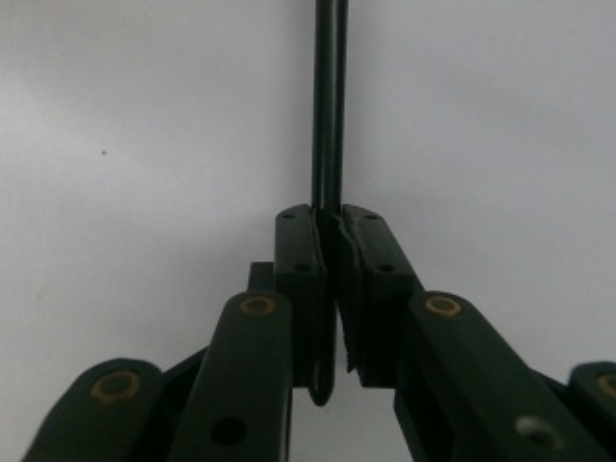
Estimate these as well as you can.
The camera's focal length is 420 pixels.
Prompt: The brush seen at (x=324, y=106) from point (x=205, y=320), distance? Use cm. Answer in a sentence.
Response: Going straight from the brush seen at (x=324, y=106) to point (x=205, y=320) covers 7.3cm.

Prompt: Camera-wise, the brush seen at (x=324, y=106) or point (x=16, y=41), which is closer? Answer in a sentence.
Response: In this photo, of the brush seen at (x=324, y=106) and point (x=16, y=41), the one closer to the camera is the brush seen at (x=324, y=106).

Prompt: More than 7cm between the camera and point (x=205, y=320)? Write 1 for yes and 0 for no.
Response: 1

